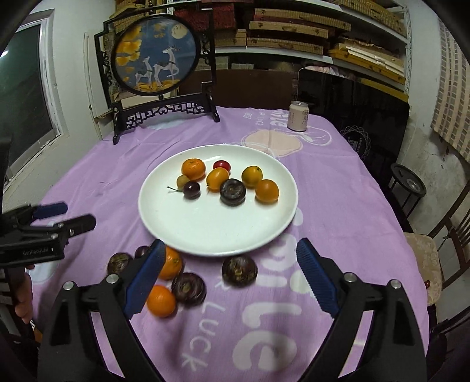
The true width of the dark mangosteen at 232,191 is 4.1cm.
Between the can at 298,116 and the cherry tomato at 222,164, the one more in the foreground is the cherry tomato.
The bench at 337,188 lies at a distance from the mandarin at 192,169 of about 27.9cm.
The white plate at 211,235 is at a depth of 24.5cm.
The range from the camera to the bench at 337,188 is 31.4cm.
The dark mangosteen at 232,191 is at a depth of 28.0cm.
